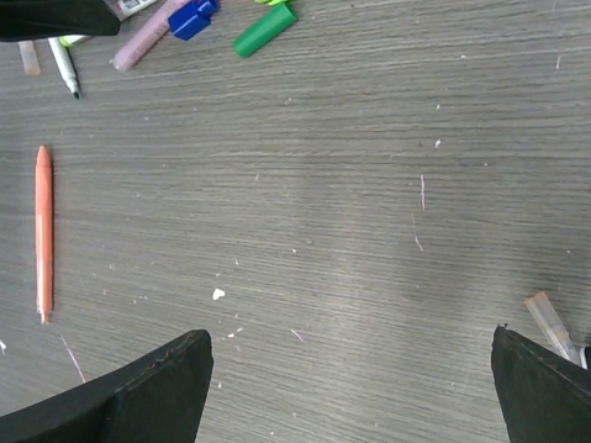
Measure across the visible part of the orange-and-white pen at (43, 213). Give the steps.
Physical size ~ 14.5 cm
Opposite edges: (43, 146), (43, 322)
Size in pixels = 322 - 146 = 176 px
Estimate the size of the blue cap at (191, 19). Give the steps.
Physical size ~ 3.4 cm
Opposite edges: (172, 33), (216, 1)
Size in pixels = sqrt((216 - 172)**2 + (33 - 1)**2) = 54 px
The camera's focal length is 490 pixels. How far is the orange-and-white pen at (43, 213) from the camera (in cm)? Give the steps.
Distance = focal length * physical size / size in pixels = 490 * 14.5 / 176 = 40.4 cm
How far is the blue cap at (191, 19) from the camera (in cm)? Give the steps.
Distance = focal length * physical size / size in pixels = 490 * 3.4 / 54 = 30.9 cm
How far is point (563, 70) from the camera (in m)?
0.211
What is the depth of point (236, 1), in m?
0.285
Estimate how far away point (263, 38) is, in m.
0.272
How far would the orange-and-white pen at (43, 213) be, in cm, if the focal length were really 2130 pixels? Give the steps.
Distance = focal length * physical size / size in pixels = 2130 * 14.5 / 176 = 175.5 cm
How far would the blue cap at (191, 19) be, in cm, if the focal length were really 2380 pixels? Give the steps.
Distance = focal length * physical size / size in pixels = 2380 * 3.4 / 54 = 149.9 cm
